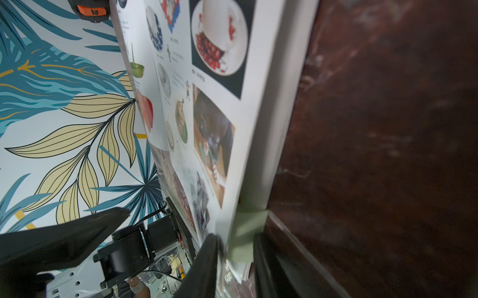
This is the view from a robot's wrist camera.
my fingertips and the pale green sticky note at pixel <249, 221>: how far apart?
roughly 0.019 m
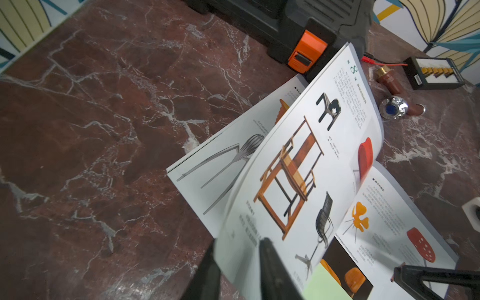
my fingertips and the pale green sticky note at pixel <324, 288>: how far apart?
roughly 0.184 m
